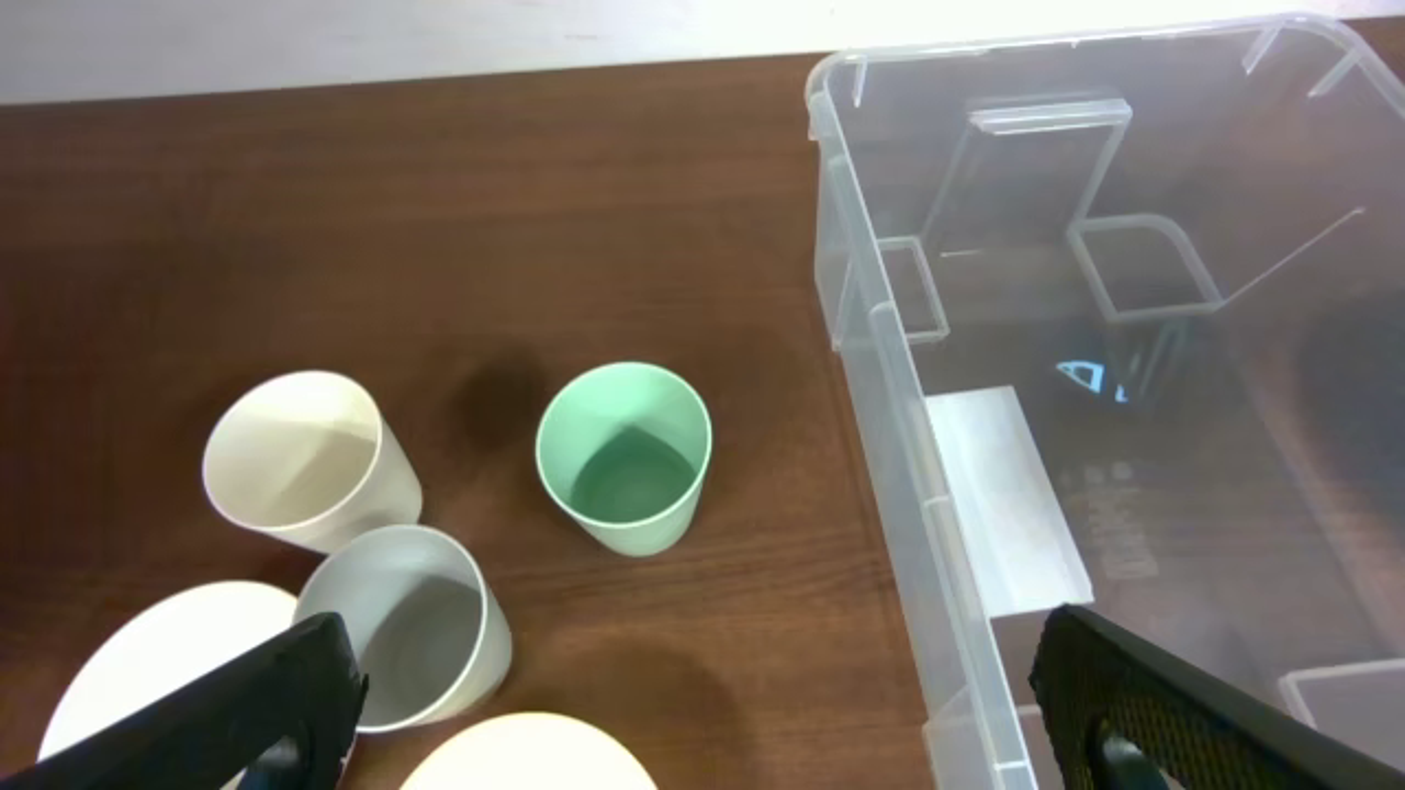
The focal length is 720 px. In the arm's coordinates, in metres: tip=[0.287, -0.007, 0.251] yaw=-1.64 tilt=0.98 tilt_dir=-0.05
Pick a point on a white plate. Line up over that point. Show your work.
White plate: at (530, 749)
Where the gripper would land: (711, 761)
Gap right in the picture ≈ -0.077 m
Gap up in the picture ≈ 0.002 m
Picture right, in the arm's axes = (cos(yaw), sin(yaw)) = (cos(-1.64), sin(-1.64)) = (-0.069, -0.998)
Picture up, in the arm's axes = (-sin(yaw), cos(yaw)) = (0.998, -0.069)
Move = gap right * picture right + gap up * picture up = -0.077 * (-0.069, -0.998) + 0.002 * (0.998, -0.069) = (0.007, 0.077) m
New position = tip + move = (0.287, -0.007) + (0.007, 0.077) = (0.294, 0.070) m
Length of the move = sqrt(0.007^2 + 0.077^2) = 0.077 m
Lined up already (within 0.02 m)? 0.077 >= 0.02, so no
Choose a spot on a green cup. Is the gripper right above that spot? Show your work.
Green cup: at (626, 426)
Where the gripper would land: (711, 761)
Gap right in the picture ≈ -0.045 m
Gap up in the picture ≈ 0.152 m
Picture right, in the arm's axes = (cos(yaw), sin(yaw)) = (cos(-1.64), sin(-1.64)) = (-0.069, -0.998)
Picture up, in the arm's axes = (-sin(yaw), cos(yaw)) = (0.998, -0.069)
Move = gap right * picture right + gap up * picture up = -0.045 * (-0.069, -0.998) + 0.152 * (0.998, -0.069) = (0.155, 0.034) m
New position = tip + move = (0.287, -0.007) + (0.155, 0.034) = (0.442, 0.027) m
Length of the move = sqrt(0.155^2 + 0.034^2) = 0.159 m
Lined up (within 0.02 m)? 0.159 >= 0.02, so no
